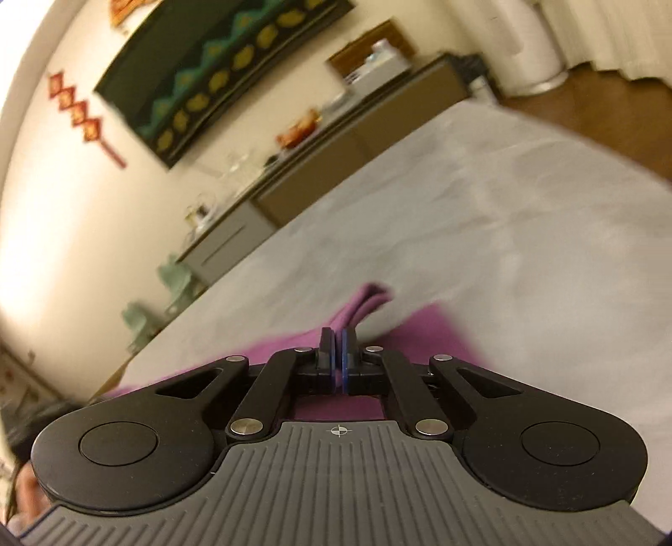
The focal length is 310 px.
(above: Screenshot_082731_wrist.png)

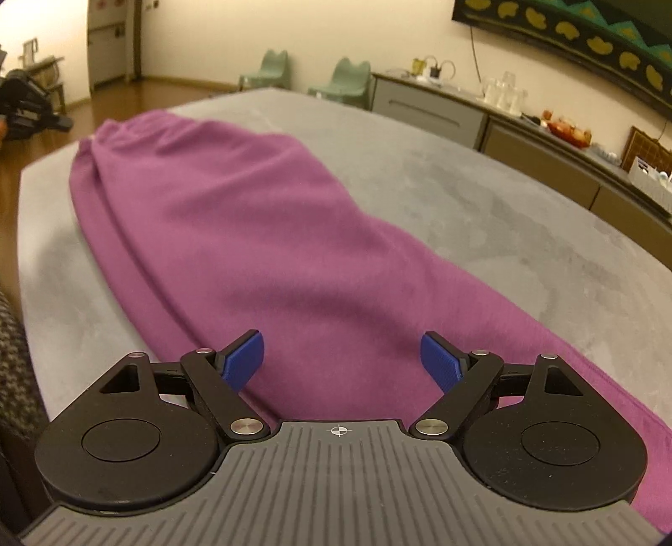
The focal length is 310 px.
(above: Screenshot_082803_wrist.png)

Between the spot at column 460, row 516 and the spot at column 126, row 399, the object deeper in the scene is the spot at column 126, row 399.
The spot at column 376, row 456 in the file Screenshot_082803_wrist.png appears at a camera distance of 5.4 cm.
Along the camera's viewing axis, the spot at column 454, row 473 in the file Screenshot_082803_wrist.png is 4.8 cm out.
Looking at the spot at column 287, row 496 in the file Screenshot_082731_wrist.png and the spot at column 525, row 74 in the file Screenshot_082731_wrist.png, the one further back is the spot at column 525, row 74 in the file Screenshot_082731_wrist.png.
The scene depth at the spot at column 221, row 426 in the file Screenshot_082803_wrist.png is 5.9 cm.
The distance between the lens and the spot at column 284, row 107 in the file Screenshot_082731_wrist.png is 150.5 cm.
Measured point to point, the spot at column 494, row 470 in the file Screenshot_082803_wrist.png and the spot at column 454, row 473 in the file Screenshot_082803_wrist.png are 0.8 cm apart.
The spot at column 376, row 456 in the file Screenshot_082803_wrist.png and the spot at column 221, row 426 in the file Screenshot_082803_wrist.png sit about 3.3 cm from each other.
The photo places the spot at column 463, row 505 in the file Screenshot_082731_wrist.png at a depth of 4.0 cm.
